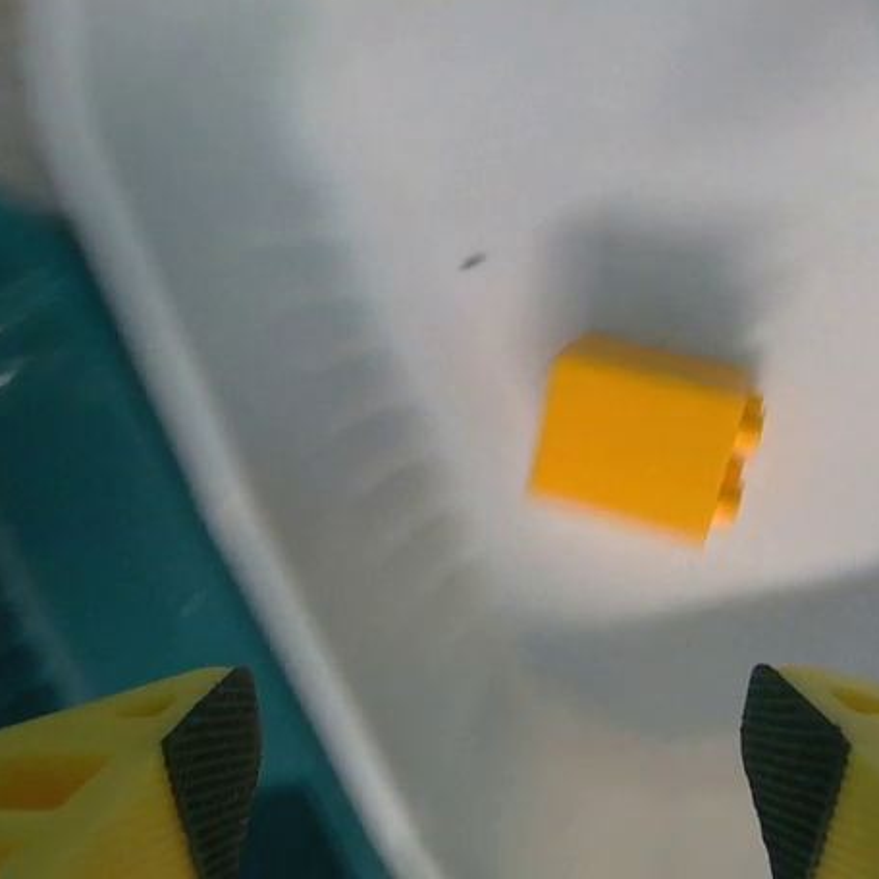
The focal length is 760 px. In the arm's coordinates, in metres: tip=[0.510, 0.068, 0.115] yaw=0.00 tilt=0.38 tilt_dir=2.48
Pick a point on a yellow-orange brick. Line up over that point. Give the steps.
Yellow-orange brick: pixel (640, 459)
Spot straight below the gripper: (601, 513)
Error right in the image ≈ 0.008 m
Error up in the image ≈ 0.012 m
Image right, in the arm's axes = (cos(yaw), sin(yaw)) = (cos(0.00), sin(0.00)) = (1.000, 0.000)
Image up, in the arm's axes = (-sin(yaw), cos(yaw)) = (0.000, 1.000)
Move = error right × image right + error up × image up = 0.008 × (1.000, 0.000) + 0.012 × (0.000, 1.000) = (0.008, 0.012) m
Target = tip + move = (0.510, 0.068) + (0.008, 0.012) = (0.518, 0.080) m
Length of the move = √(0.008² + 0.012²) = 0.014 m
Lined up before the move (within 0.02 m)? 0.014 < 0.02, so yes
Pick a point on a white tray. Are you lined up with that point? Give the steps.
White tray: pixel (332, 243)
Spot straight below the gripper: (601, 513)
Error right in the image ≈ -0.072 m
Error up in the image ≈ 0.056 m
Image right, in the arm's axes = (cos(yaw), sin(yaw)) = (cos(0.00), sin(0.00)) = (1.000, 0.000)
Image up, in the arm's axes = (-sin(yaw), cos(yaw)) = (0.000, 1.000)
Move = error right × image right + error up × image up = -0.072 × (1.000, 0.000) + 0.056 × (0.000, 1.000) = (-0.072, 0.056) m
Target = tip + move = (0.510, 0.068) + (-0.072, 0.056) = (0.438, 0.124) m
Length of the move = √((-0.072)² + 0.056²) = 0.091 m
Lined up (within 0.02 m)? 0.091 ≥ 0.02, so no
